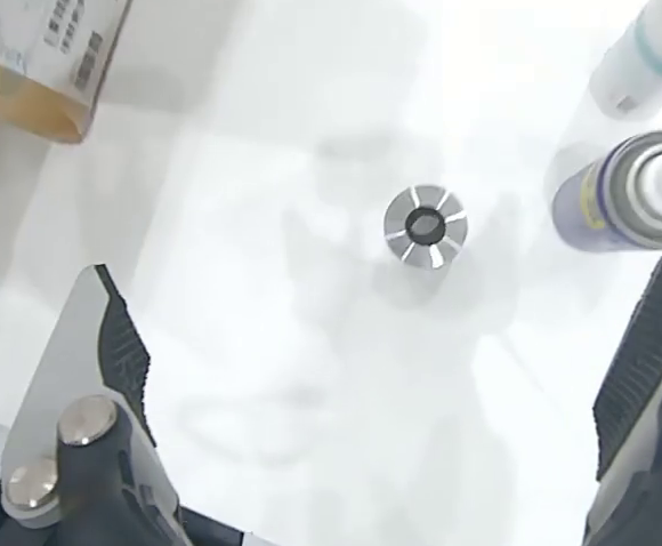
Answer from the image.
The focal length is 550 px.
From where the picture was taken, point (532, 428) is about 28.9 cm away.
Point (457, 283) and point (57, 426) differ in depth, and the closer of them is point (57, 426).
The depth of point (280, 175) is 31.0 cm.
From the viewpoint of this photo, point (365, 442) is 30.8 cm away.
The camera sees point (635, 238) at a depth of 19.0 cm.
